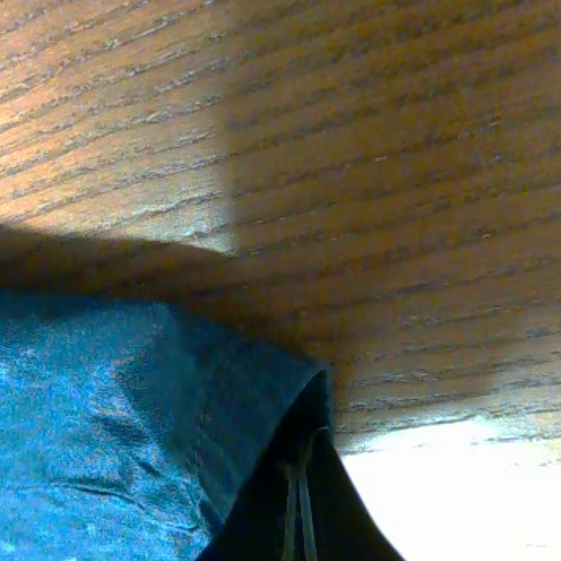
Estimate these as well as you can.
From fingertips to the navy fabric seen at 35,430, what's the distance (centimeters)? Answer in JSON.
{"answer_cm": 5.2}
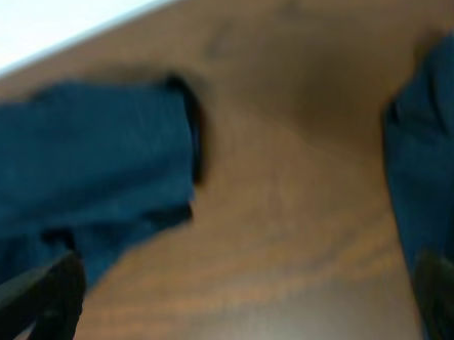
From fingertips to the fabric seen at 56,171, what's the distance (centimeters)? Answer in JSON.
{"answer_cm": 30.0}
